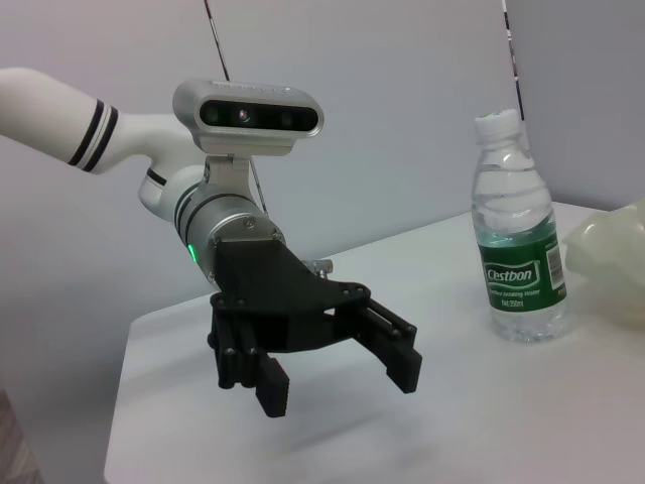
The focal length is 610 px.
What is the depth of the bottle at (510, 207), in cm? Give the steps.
Real span ≈ 17.6 cm
Endpoints: (492, 114), (538, 341)
Apparent span = √((538 − 492)² + (341 − 114)²) = 232 px
Depth = focal length × real span ÷ apparent span = 610 × 17.6 ÷ 232 = 46.3 cm
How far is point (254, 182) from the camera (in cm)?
85.0
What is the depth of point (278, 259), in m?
0.36
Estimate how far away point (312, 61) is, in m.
0.84
